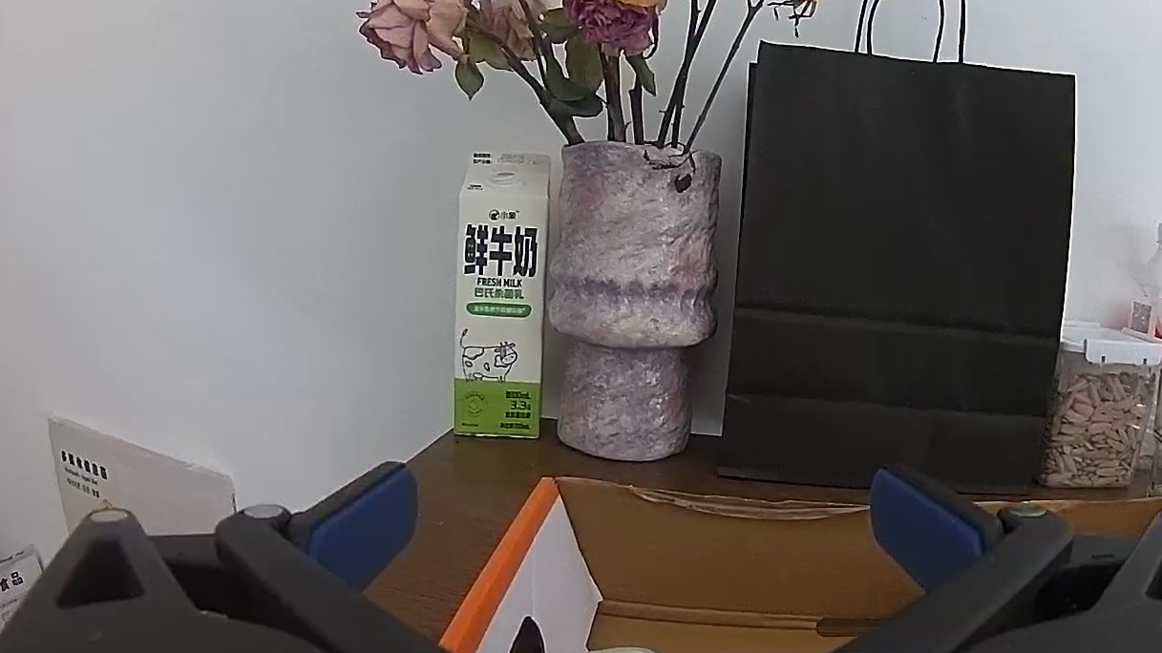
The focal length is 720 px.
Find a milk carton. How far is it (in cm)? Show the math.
Pixel: (505, 199)
Endpoints: (494, 435), (506, 154)
Size in pixels = sqrt((506 - 494)^2 + (435 - 154)^2) = 281 px
Actual size ≈ 23.4 cm
Depth = focal length * actual size / size in pixels = 720 * 23.4 / 281 = 60.0 cm
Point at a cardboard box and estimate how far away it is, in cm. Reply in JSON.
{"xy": [595, 564], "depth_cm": 32.4}
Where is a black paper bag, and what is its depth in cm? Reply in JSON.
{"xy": [908, 194], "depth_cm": 49.7}
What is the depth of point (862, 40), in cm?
56.6
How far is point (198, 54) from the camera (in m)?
0.69
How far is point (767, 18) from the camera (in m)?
0.58
